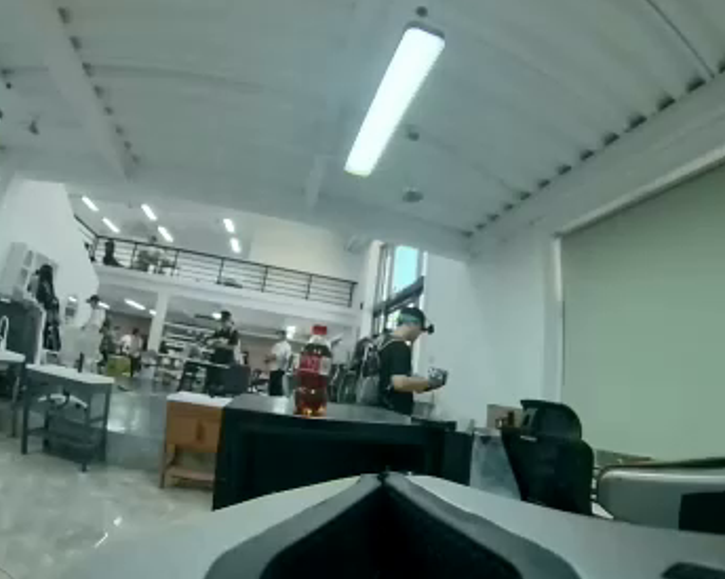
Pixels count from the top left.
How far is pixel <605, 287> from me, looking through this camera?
2.15 m
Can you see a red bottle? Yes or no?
Yes
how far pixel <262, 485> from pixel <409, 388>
1.56 m
